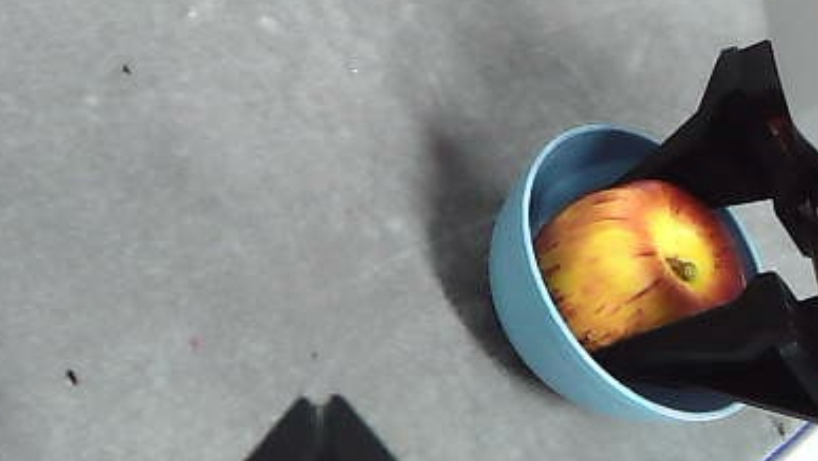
Seen in this image, does the gripper lie left or right of the apple?
A: left
B: right
A
The apple stays where it is. Does the blue bowl near [586, 159] need to move up or down in the image to get there?
A: down
B: up
A
Horizontally, is the gripper to the left or right of the blue bowl near [586, 159] in the frame?
A: right
B: left
B
